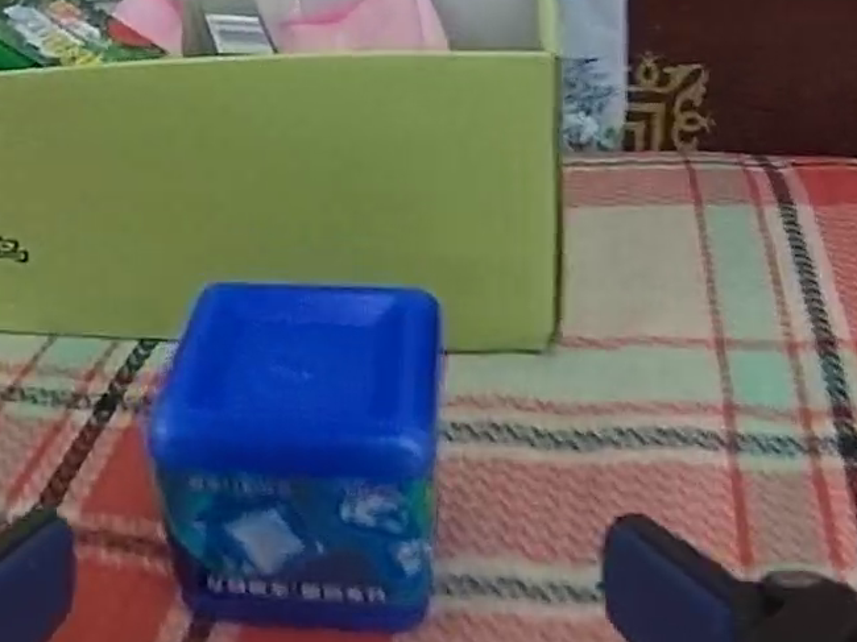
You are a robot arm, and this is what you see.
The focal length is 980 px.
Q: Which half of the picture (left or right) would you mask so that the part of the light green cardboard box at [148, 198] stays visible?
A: right
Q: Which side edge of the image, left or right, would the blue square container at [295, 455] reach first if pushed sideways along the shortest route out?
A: left
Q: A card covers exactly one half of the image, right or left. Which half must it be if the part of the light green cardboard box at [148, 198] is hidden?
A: left
